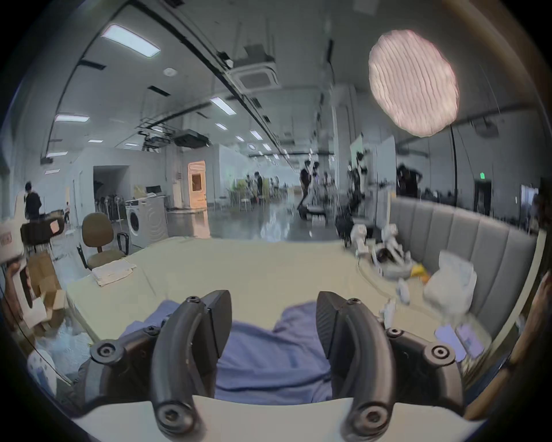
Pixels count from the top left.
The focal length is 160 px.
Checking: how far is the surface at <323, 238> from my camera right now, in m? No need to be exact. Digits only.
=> 2.8
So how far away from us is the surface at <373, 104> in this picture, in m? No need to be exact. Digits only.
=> 5.2
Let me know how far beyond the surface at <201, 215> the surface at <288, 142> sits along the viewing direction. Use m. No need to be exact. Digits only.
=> 2.3
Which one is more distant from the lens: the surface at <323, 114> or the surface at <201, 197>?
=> surface at <201, 197>
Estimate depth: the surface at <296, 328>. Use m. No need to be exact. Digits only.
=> 0.4
